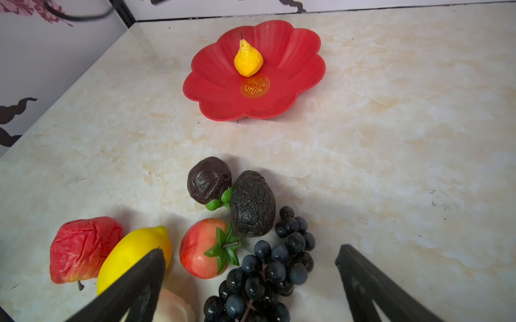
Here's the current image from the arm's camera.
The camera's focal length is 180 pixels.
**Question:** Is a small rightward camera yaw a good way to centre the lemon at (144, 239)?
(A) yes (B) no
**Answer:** B

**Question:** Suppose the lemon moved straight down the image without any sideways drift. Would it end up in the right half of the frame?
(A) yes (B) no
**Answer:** B

